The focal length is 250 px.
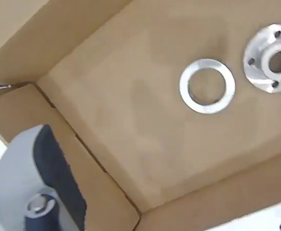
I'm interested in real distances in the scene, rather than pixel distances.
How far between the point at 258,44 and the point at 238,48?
0.057ft

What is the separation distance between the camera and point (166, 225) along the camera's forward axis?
0.834ft

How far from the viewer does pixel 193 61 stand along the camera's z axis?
0.228 meters

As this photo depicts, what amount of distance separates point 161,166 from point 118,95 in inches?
3.61

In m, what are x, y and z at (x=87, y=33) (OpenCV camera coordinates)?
(-0.049, -0.076, 0.245)

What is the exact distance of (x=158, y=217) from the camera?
0.276 metres

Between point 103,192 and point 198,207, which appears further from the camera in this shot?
point 103,192

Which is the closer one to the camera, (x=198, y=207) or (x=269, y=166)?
(x=269, y=166)

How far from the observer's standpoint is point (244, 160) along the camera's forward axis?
0.793 feet

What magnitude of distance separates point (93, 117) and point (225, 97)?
0.473 feet

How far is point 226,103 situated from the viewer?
0.707ft

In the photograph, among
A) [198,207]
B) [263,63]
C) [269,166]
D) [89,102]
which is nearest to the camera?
[263,63]

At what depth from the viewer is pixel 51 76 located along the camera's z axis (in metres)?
0.278

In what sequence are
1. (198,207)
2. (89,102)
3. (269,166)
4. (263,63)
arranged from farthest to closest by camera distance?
(89,102), (198,207), (269,166), (263,63)

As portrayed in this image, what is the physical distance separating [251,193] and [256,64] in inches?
4.63

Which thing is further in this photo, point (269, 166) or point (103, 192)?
point (103, 192)

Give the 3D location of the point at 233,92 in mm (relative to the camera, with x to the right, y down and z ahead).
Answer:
(82, -20, 211)

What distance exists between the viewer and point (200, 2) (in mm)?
211

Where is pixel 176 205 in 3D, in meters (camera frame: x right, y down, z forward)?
(0.041, 0.104, 0.274)

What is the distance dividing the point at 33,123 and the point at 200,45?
182 mm

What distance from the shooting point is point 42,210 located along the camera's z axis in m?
0.085

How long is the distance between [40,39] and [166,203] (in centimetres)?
21.5

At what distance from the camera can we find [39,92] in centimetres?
28.4
